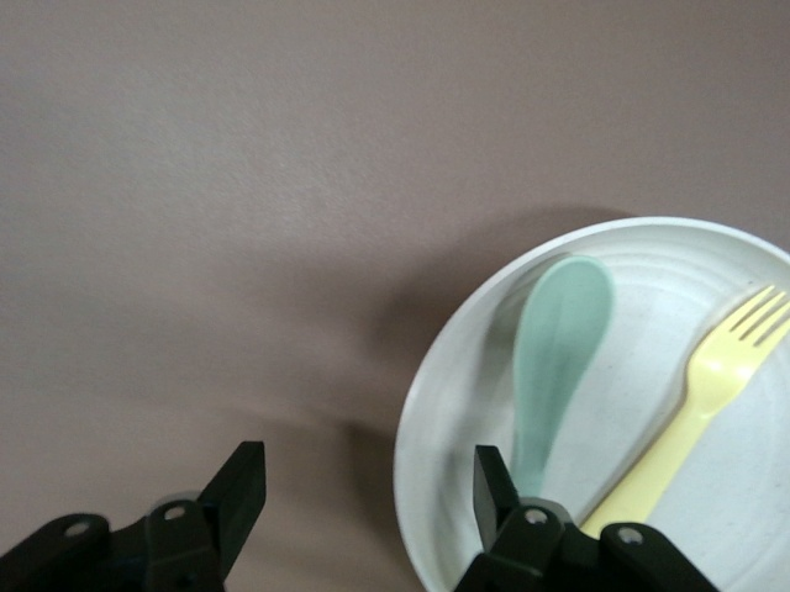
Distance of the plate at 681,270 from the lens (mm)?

approx. 206mm

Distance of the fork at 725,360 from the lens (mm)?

approx. 204mm

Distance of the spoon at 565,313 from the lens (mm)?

approx. 195mm

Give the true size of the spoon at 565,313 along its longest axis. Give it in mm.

approx. 82mm

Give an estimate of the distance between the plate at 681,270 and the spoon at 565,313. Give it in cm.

approx. 5.9cm

